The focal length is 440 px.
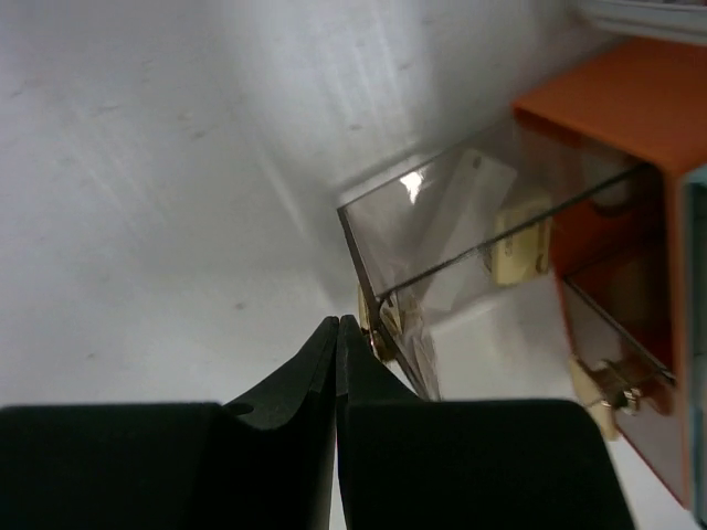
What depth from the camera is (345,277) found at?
0.584 ft

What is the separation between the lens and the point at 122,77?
12.8 cm

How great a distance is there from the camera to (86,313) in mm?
165

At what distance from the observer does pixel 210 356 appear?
0.185 meters

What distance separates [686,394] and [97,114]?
0.196m

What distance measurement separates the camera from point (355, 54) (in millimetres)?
136

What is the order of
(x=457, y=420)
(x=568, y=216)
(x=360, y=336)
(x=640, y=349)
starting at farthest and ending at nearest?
(x=568, y=216), (x=640, y=349), (x=360, y=336), (x=457, y=420)

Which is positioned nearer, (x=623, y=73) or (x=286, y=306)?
(x=623, y=73)

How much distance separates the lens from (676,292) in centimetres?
10.5

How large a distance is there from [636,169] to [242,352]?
15.5 cm

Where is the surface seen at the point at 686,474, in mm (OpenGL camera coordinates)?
(117, -73, -153)

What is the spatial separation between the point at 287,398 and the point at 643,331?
0.433ft

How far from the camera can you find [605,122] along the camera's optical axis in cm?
11.3

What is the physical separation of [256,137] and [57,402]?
0.143 metres

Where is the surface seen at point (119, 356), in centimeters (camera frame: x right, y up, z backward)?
(-9.7, -3.6, -17.7)

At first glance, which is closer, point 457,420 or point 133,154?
point 457,420

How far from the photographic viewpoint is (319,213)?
16.1cm

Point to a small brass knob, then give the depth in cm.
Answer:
(384,348), 15.1 cm
